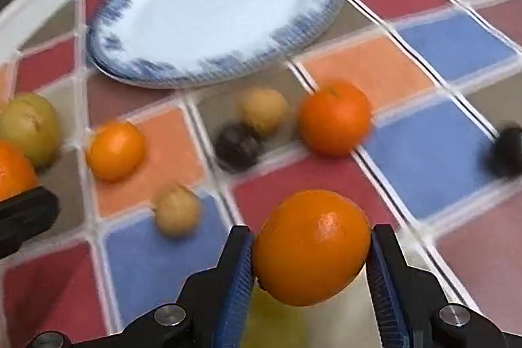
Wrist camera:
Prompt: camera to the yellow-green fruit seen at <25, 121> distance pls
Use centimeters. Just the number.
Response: 20.9

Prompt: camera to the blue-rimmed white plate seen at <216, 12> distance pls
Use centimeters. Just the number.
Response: 32.7

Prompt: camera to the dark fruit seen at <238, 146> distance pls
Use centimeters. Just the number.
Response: 20.9

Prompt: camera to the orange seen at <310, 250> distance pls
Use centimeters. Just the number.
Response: 10.4

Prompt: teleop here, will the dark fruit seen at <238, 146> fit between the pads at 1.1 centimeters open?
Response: no

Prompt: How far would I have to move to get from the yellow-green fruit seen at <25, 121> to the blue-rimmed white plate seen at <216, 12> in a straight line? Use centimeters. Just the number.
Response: 17.7

